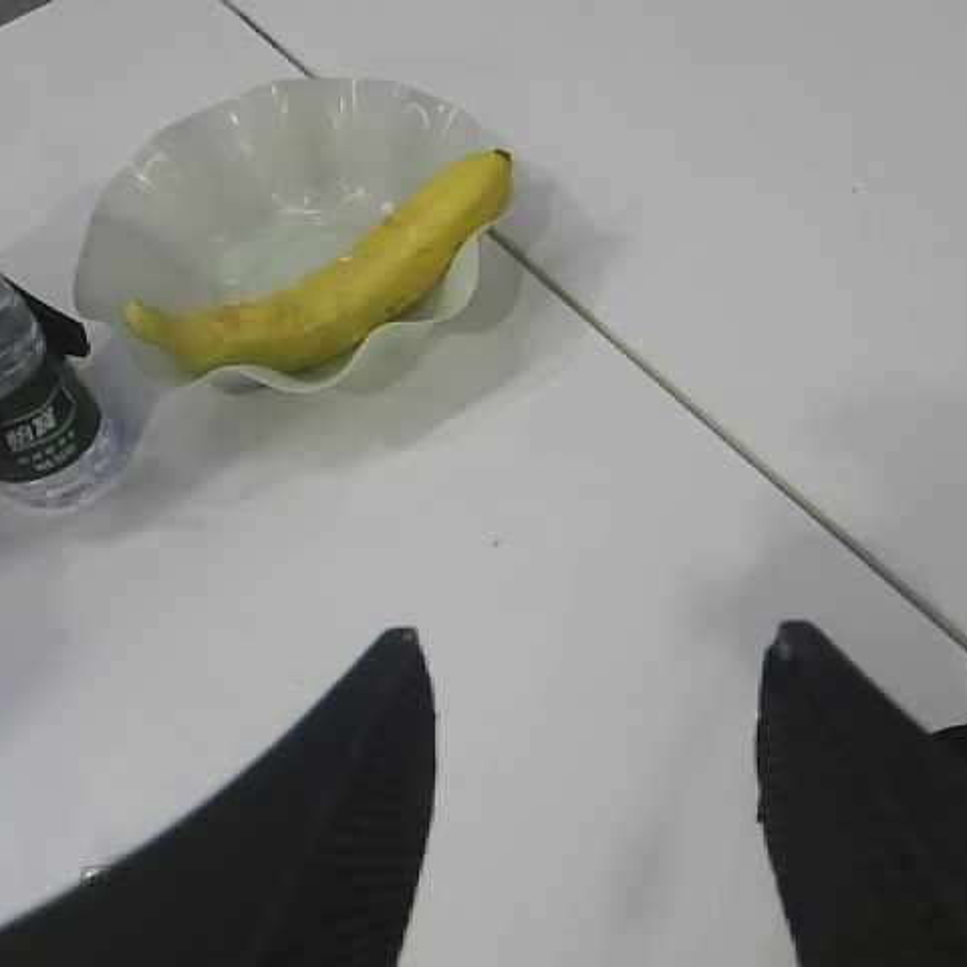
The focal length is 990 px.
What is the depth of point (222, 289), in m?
0.551
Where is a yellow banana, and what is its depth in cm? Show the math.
Position in the image: (315, 321)
Edge pixels: (171, 354), (496, 216)
Size in the image = sqrt((496 - 171)^2 + (354 - 216)^2) = 353 px
Real size: about 16.8 cm
Depth = focal length * real size / size in the image = 990 * 16.8 / 353 = 47.1 cm
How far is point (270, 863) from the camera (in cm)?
7.1
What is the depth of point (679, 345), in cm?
50.8
